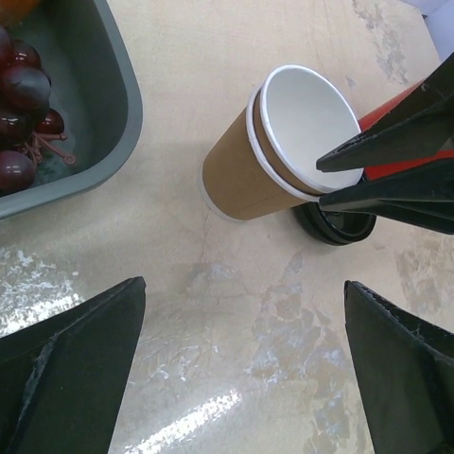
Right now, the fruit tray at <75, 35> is 0.20 m from the gripper tips.
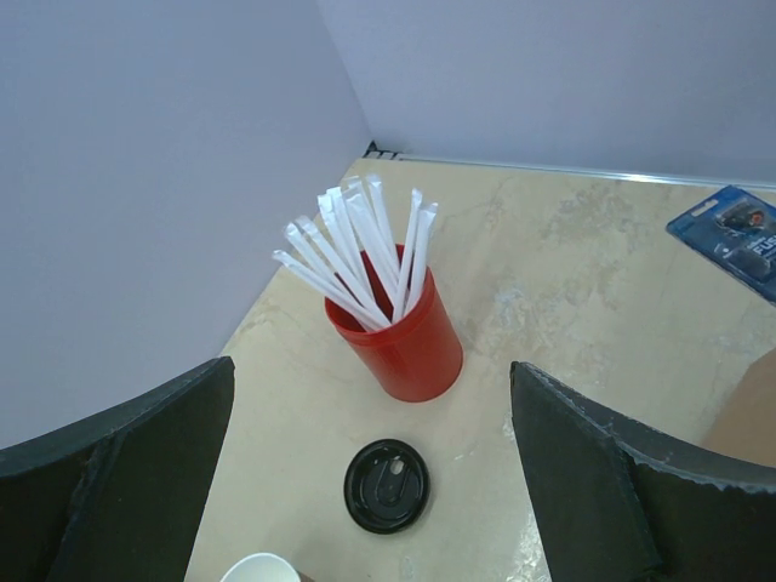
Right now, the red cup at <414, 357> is 0.31 m from the gripper tips.
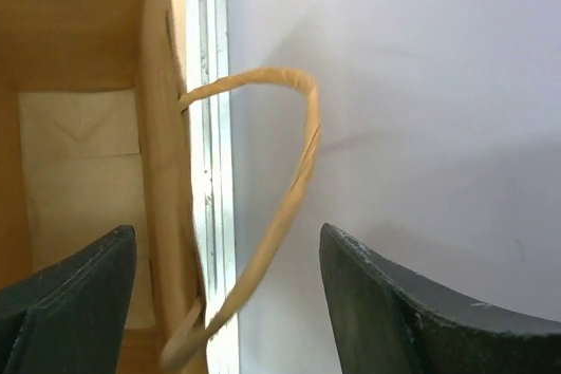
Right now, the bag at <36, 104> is 0.34 m from the gripper tips.
